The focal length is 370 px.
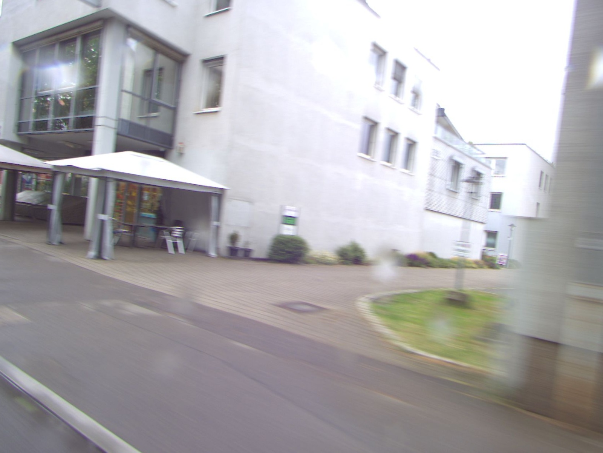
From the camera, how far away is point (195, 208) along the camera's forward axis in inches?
502

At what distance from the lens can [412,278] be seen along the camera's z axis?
1394 centimetres

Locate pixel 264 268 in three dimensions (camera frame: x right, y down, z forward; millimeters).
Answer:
(-1098, 1204, 11064)

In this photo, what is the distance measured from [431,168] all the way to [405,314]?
16428mm

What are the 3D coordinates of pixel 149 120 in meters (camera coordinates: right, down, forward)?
(-5.14, -3.44, 12.97)

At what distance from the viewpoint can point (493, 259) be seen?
1200 inches

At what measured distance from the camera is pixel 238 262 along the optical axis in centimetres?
1154

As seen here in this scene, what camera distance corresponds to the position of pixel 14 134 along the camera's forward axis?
1511 cm

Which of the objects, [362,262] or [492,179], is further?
[492,179]

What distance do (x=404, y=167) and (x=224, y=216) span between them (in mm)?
13284

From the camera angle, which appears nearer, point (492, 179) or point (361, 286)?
point (361, 286)

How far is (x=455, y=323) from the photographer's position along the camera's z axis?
6595 mm

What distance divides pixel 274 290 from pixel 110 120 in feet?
25.7

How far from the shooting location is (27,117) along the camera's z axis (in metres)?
15.4

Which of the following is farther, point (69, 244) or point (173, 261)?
point (69, 244)

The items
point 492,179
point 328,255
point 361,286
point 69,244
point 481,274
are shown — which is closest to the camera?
point 361,286

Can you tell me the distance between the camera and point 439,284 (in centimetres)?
1312

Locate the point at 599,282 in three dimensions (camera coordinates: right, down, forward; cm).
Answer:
(243, 44, 291)

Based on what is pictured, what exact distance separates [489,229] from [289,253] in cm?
2878

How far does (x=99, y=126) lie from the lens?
1171 centimetres

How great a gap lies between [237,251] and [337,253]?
15.0 feet

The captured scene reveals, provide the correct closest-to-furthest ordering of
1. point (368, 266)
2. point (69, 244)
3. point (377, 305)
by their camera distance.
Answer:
point (377, 305)
point (69, 244)
point (368, 266)

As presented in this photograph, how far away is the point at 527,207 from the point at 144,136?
3482 cm
